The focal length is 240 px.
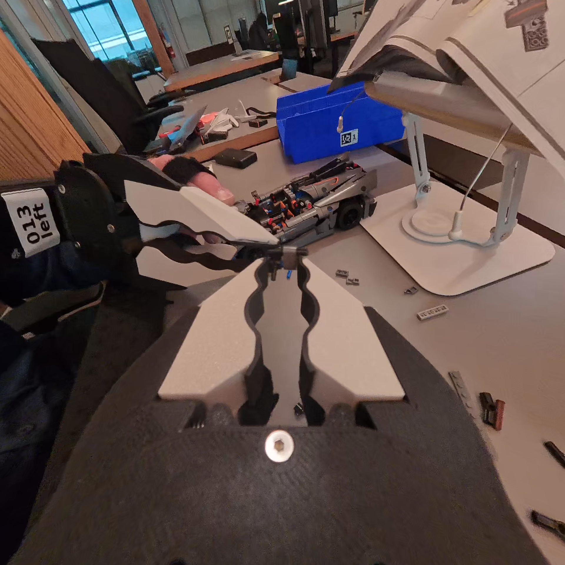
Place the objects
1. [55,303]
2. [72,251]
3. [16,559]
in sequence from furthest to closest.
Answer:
[55,303]
[72,251]
[16,559]

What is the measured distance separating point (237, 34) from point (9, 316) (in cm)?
621.5

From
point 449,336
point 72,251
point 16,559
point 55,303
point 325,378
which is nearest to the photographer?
point 16,559

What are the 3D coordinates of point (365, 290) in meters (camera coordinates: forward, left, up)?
(0.301, -0.106, -0.010)

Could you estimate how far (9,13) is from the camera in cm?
278.4

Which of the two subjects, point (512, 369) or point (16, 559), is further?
point (512, 369)

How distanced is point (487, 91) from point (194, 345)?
230mm

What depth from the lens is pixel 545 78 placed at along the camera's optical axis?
0.450 ft

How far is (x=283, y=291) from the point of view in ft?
1.07

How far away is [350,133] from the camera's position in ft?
1.78

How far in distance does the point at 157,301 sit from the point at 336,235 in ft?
0.94

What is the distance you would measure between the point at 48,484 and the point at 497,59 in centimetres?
46.6

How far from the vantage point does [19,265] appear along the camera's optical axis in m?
0.31

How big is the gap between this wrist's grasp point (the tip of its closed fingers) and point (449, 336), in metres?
0.20

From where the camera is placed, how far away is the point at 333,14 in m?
3.51

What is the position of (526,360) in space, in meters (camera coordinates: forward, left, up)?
(0.215, -0.221, -0.071)

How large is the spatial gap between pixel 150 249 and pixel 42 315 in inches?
22.86

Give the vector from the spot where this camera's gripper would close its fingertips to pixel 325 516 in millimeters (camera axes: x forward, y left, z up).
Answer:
(-112, -7, -55)

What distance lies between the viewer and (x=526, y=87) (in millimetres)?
142

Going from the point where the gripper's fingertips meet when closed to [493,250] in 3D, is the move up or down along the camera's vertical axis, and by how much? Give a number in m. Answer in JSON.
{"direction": "up", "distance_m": 0.025}

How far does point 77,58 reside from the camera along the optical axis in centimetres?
111.1

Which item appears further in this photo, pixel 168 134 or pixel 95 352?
pixel 168 134

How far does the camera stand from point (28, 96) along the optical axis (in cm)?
51.8

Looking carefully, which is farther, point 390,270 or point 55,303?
point 55,303

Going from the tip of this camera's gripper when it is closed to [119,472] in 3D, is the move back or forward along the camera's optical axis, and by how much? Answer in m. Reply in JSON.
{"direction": "back", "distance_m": 0.107}

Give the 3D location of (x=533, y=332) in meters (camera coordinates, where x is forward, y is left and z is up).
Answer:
(0.229, -0.243, -0.048)
